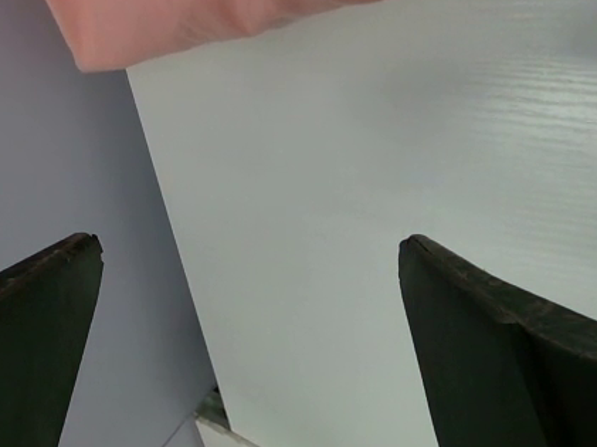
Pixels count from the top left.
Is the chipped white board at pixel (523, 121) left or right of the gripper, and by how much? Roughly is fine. 10 centimetres to the right.
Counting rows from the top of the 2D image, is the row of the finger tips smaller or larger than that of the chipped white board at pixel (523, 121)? Larger.
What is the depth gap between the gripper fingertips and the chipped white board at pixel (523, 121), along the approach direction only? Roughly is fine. Approx. 6 centimetres.
